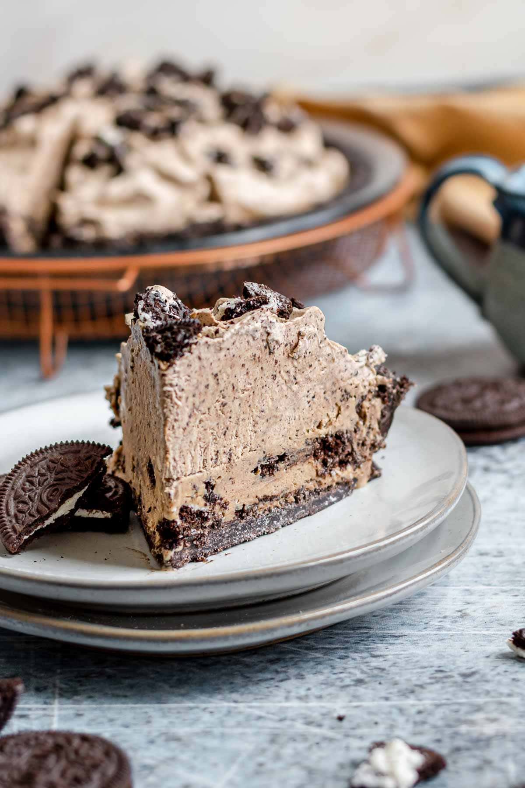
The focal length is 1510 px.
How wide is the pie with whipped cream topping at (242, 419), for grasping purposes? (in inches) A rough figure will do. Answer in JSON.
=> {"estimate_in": 4}
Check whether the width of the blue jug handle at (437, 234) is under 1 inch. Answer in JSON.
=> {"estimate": false}
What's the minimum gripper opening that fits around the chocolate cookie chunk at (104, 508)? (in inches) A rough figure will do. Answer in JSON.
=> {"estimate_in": 1}
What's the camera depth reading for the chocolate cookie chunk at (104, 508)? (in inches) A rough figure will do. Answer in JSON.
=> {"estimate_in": 18}
